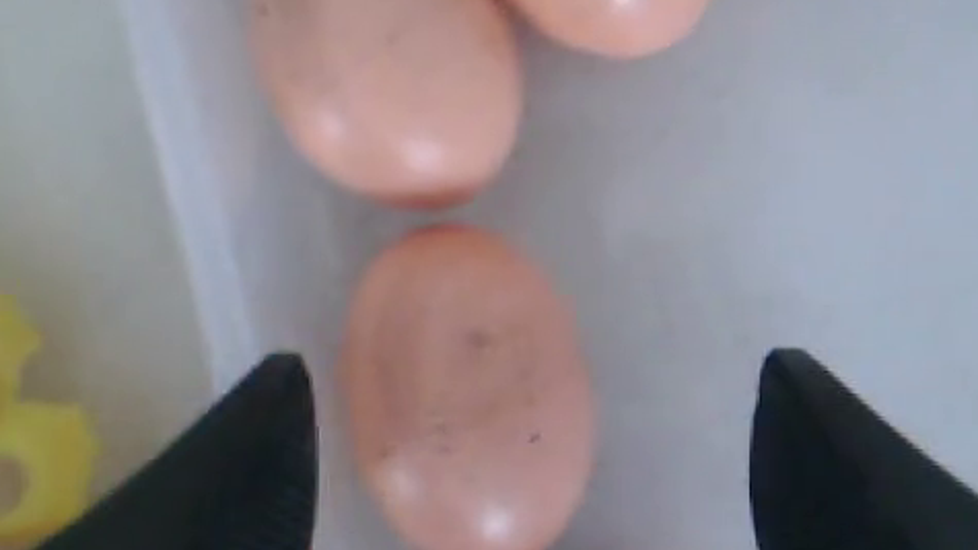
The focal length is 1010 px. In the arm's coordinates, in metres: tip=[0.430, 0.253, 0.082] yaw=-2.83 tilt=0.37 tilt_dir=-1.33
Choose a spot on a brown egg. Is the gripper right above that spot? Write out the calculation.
Brown egg: pixel (464, 365)
Where the gripper would land: (525, 354)
Gap right in the image ≈ -0.009 m
Gap up in the image ≈ -0.002 m
Image right, in the arm's axes = (cos(yaw), sin(yaw)) = (cos(-2.83), sin(-2.83)) = (-0.952, -0.307)
Image up, in the arm's axes = (-sin(yaw), cos(yaw)) = (0.307, -0.952)
Move = gap right × image right + gap up × image up = -0.009 × (-0.952, -0.307) + (-0.002) × (0.307, -0.952) = (0.008, 0.005) m
New position = tip + move = (0.430, 0.253) + (0.008, 0.005) = (0.438, 0.258) m
Distance to move = √(0.008² + 0.005²) = 0.009 m
Lined up (within 0.02 m)? 0.009 < 0.02, so yes
